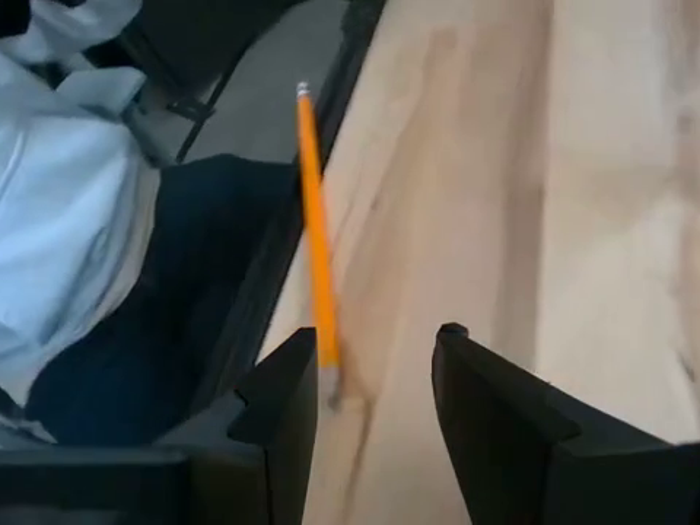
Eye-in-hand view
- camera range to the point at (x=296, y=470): 7.7 centimetres
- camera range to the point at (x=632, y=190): 15.7 centimetres
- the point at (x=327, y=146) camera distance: 25.1 centimetres
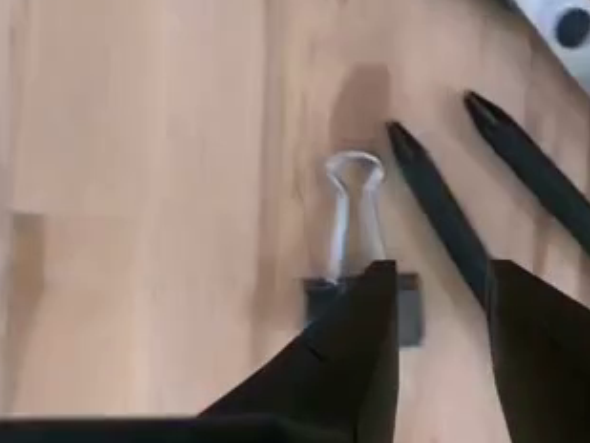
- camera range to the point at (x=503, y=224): 16.7 centimetres
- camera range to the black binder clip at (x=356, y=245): 18.0 centimetres
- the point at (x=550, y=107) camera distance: 16.2 centimetres
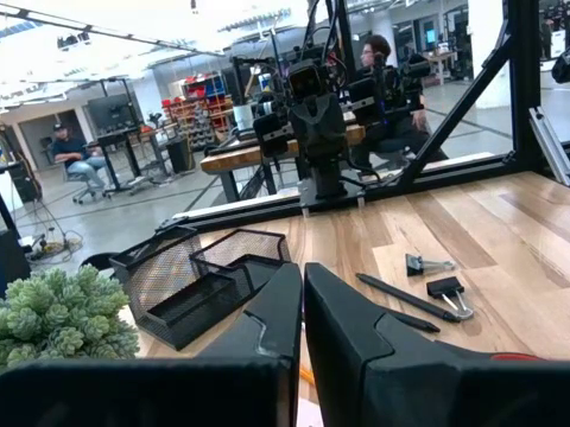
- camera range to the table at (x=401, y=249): 54.3 centimetres
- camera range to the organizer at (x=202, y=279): 51.8 centimetres
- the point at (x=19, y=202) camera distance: 452.5 centimetres
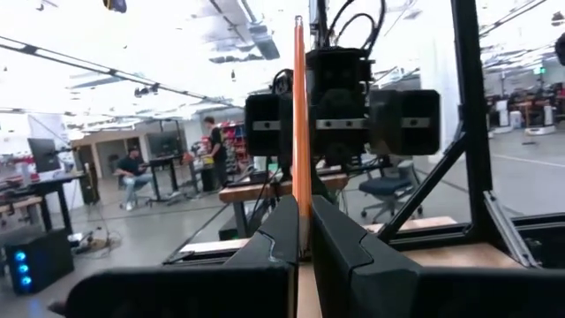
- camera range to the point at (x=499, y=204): 58.6 centimetres
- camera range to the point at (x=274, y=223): 8.1 centimetres
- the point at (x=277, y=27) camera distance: 454.1 centimetres
